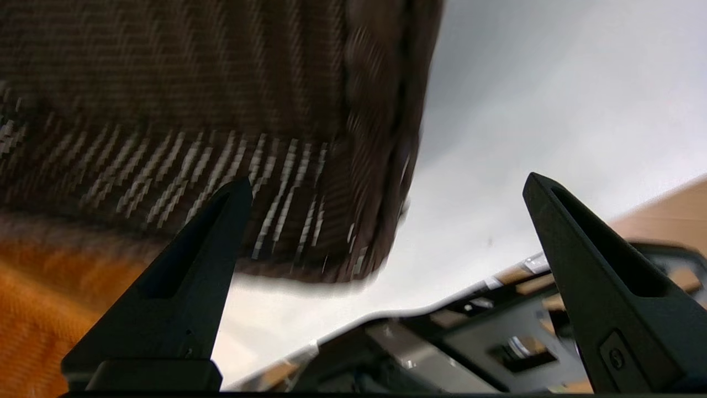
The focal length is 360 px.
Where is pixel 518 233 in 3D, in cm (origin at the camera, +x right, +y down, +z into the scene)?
(13.6, 2.7, 29.5)

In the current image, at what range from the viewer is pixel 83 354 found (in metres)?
0.065

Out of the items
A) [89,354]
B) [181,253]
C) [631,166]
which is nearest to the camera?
[89,354]

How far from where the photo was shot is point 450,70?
242 mm

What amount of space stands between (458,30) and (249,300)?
32.2 centimetres

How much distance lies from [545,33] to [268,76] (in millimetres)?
180

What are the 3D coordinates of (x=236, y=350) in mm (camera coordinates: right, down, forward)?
(-145, 184, 437)

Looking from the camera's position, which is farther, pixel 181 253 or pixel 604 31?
pixel 604 31

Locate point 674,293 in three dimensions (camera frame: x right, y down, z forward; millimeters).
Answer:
(70, 20, 77)

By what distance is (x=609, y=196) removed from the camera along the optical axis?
268 mm

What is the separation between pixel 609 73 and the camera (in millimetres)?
231

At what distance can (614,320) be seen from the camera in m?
0.079

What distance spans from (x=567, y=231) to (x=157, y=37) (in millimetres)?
256

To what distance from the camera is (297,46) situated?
22.1 cm

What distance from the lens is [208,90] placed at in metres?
0.244

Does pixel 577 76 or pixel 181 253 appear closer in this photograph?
pixel 181 253

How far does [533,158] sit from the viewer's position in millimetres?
264

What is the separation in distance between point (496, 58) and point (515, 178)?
0.091m

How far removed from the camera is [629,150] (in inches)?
9.84

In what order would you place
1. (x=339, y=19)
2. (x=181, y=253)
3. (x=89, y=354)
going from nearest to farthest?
(x=89, y=354) < (x=181, y=253) < (x=339, y=19)

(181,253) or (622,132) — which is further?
(622,132)

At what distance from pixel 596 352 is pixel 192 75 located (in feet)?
0.847

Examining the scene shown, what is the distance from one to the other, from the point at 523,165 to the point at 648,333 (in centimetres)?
21.7
